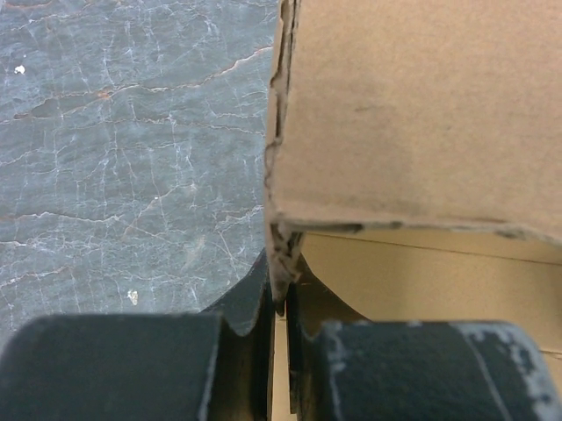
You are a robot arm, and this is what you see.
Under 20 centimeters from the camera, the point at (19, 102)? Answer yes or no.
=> No.
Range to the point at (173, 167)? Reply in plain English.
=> Looks like 25.1 centimeters.
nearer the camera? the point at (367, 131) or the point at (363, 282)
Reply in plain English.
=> The point at (367, 131), it seems.
